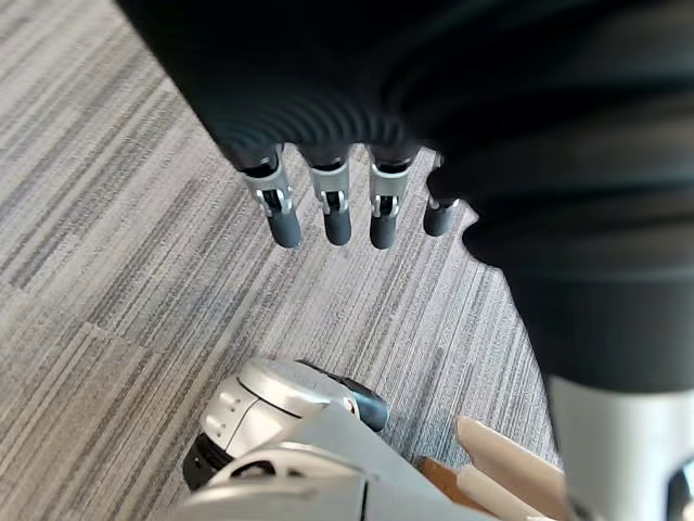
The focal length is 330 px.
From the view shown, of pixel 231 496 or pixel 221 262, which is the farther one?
pixel 221 262

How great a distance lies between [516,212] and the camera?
0.060 m

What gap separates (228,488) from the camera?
0.107 metres

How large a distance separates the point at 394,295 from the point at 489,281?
0.197 m

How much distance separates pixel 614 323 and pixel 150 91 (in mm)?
669

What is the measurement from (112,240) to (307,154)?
1.595ft

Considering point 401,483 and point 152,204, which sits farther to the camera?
point 152,204

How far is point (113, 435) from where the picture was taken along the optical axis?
437mm

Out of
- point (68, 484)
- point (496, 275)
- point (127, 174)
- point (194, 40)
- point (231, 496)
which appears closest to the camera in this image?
point (194, 40)

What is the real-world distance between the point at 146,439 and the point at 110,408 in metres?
0.064

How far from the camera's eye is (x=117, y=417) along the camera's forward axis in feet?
1.451

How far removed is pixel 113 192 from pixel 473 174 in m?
0.578

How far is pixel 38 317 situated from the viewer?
0.436 m

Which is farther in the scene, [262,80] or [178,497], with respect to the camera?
[178,497]

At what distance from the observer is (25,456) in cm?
40.8

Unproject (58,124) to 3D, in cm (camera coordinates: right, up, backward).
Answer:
(-44.1, 21.7, -48.4)

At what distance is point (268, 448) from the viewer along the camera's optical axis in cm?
13.9

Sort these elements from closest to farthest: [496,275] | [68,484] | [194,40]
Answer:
[194,40] → [68,484] → [496,275]

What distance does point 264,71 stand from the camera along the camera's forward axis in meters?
0.065

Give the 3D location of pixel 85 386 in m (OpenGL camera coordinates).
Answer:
(-0.361, -0.155, -0.439)

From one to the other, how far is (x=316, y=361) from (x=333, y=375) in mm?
35

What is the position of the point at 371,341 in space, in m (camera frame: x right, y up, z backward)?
(0.027, -0.120, -0.555)

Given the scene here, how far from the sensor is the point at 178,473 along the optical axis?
1.470 ft
